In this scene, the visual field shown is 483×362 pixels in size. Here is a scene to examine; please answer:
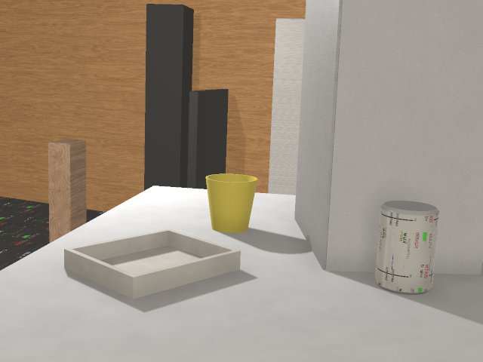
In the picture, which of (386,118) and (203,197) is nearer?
(386,118)

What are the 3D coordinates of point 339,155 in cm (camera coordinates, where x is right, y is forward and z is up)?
(13.6, 85.7, 3.5)

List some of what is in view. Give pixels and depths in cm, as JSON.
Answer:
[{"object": "can", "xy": [407, 246], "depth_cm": 78.4}, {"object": "tray", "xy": [150, 258], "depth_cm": 90.2}]

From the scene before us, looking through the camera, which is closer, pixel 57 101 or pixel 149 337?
pixel 149 337

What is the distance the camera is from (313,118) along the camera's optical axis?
1012mm

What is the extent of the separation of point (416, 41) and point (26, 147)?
4419 millimetres

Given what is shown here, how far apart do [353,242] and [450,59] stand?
0.283 m

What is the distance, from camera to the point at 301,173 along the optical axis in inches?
44.48

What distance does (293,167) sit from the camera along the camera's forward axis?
3509 millimetres

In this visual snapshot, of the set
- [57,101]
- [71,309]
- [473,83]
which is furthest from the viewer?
[57,101]

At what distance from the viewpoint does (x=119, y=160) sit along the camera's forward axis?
14.719 feet

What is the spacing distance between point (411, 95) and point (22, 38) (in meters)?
4.393

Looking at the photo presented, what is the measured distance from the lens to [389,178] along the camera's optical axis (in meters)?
0.865

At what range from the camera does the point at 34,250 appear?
11.694 feet

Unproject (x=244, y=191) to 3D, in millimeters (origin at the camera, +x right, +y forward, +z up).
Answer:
(4, 1059, -17)

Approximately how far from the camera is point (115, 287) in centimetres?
76.9

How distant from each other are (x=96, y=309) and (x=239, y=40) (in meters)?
3.441

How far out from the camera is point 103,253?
0.887m
